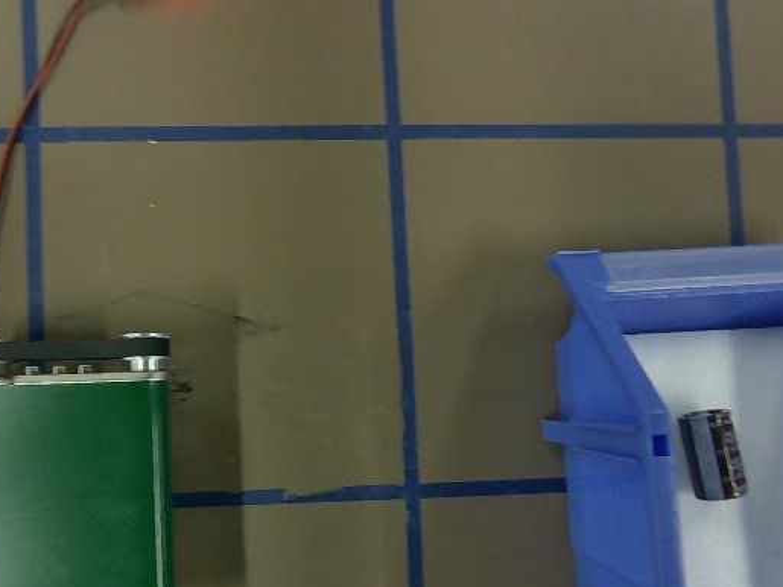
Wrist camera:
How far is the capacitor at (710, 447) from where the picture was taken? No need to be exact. Depth: 45 cm.
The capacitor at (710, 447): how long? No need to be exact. 6 cm or so.
